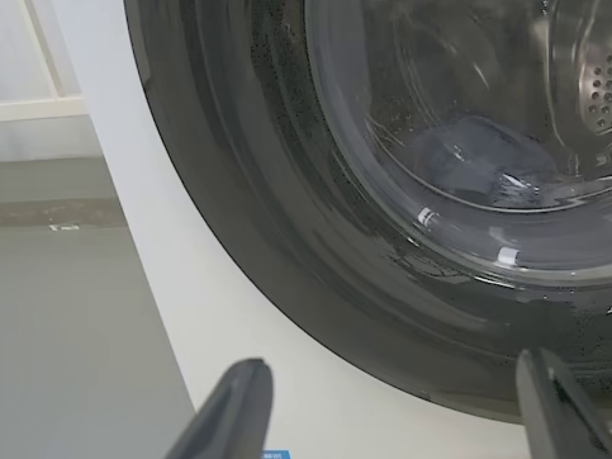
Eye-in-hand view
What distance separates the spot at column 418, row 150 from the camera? 0.393 metres.
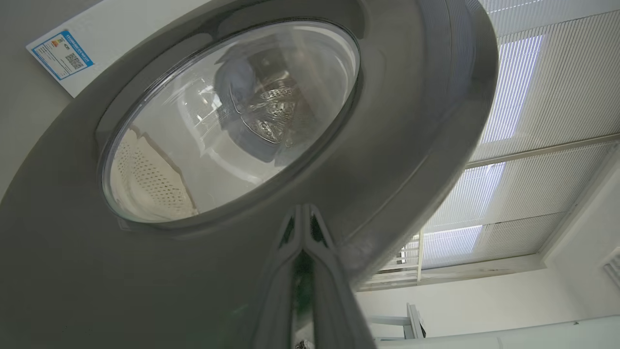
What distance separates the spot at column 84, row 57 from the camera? 0.432 metres.
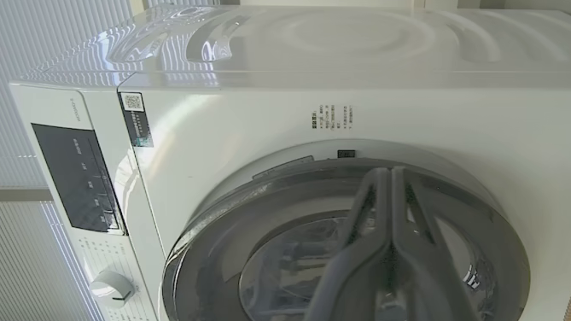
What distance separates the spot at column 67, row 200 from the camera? 0.546 metres.
